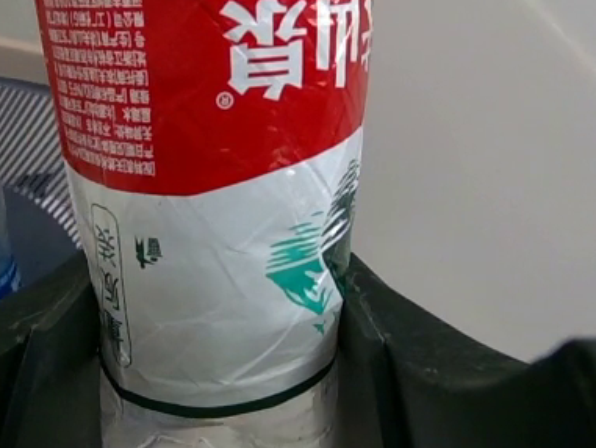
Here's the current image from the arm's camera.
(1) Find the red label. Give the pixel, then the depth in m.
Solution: (202, 33), 0.074 meters
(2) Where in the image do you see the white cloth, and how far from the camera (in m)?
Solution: No white cloth visible
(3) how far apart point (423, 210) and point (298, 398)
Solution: About 0.545 meters
